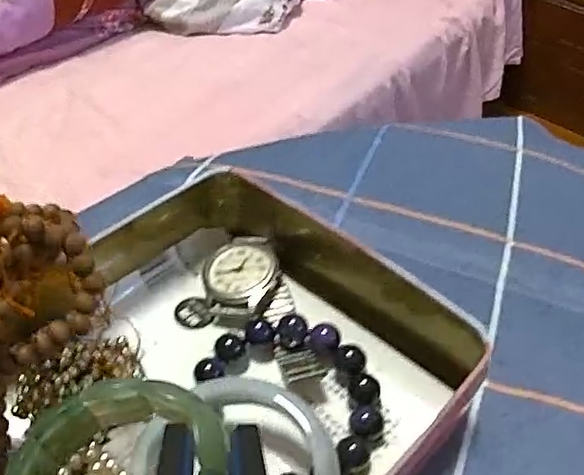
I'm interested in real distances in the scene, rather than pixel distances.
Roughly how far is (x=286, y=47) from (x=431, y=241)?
0.663 meters

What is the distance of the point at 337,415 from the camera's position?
0.208 metres

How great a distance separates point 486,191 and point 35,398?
0.259m

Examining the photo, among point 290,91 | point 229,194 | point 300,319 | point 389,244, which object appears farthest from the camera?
point 290,91

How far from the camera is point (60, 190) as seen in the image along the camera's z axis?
22.29 inches

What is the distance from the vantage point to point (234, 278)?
242 mm

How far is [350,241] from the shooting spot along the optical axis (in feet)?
0.716

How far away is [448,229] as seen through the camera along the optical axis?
0.938ft

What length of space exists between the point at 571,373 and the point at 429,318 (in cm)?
8.3

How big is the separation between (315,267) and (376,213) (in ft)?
0.220

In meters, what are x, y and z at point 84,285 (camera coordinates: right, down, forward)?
(-0.064, 0.014, 0.161)

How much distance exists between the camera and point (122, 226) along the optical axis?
220mm

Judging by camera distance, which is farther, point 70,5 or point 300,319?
point 70,5

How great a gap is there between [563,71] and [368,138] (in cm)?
141.8

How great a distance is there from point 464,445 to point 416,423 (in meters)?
0.024

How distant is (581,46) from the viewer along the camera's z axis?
137.7cm

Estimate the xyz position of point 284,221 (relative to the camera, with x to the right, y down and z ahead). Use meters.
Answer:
(-0.003, -0.007, 0.242)

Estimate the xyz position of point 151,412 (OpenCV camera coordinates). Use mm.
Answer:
(-35, 44, 131)

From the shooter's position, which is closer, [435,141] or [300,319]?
[300,319]

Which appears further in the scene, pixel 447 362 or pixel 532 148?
pixel 532 148

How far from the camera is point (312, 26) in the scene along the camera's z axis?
3.088 ft

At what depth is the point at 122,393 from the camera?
0.128 metres

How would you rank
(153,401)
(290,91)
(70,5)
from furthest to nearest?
(70,5)
(290,91)
(153,401)
